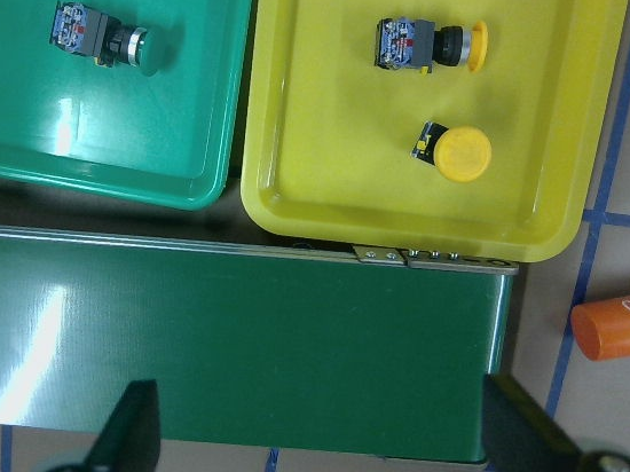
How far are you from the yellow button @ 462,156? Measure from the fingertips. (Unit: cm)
About 24.2 cm.

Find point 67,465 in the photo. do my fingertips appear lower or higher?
The fingertips are higher in the photo.

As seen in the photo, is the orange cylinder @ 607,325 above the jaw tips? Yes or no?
Yes.

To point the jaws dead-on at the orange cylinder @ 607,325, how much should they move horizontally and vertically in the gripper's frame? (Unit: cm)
Move the gripper 25.0 cm right and 6.8 cm down.

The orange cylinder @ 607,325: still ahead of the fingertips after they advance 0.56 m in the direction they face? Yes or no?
No.

